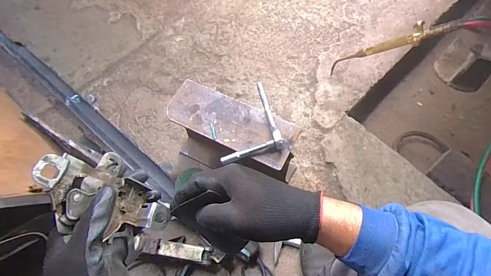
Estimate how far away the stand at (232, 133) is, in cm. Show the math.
Opposite edges: (166, 113), (295, 168)
Actual size: about 39.5 cm
Apparent size = sqrt((295 - 166)^2 + (168 - 113)^2) = 140 px
Focal length: about 290 px
Distance = focal length * actual size / apparent size = 290 * 39.5 / 140 = 81.8 cm
